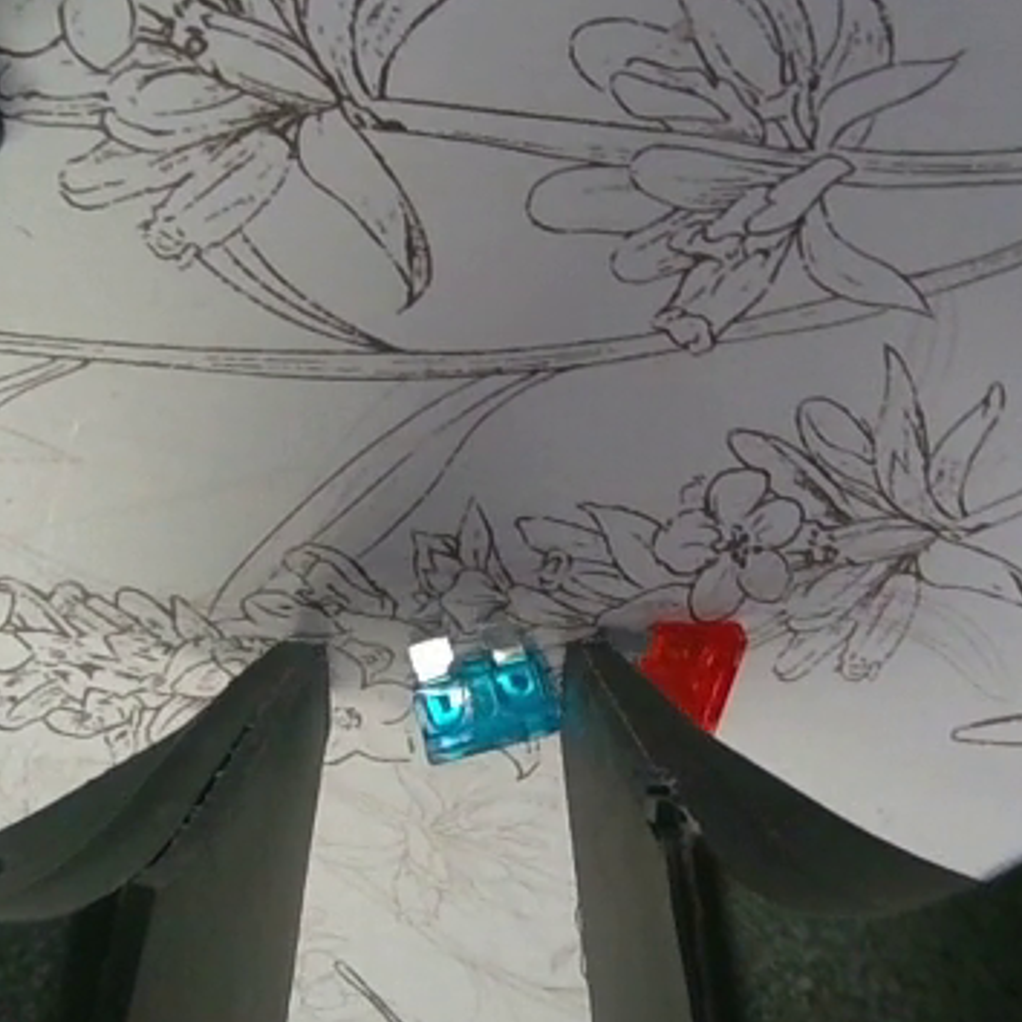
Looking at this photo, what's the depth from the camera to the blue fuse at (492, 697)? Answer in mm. About 148mm.
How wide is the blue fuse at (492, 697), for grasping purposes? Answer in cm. About 1.3cm.
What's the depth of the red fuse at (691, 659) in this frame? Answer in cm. About 15.2cm.
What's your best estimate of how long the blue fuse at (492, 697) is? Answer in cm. About 1.8cm.
